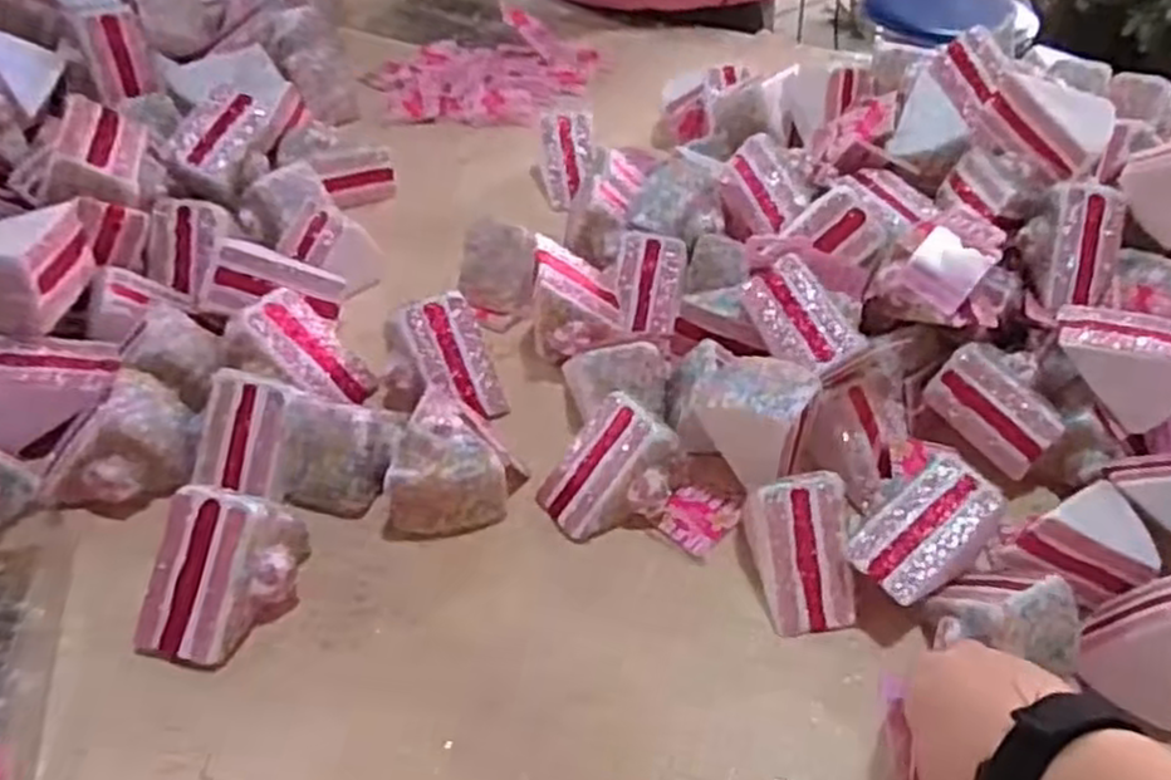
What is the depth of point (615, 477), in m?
0.528
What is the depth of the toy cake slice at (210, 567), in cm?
48.4
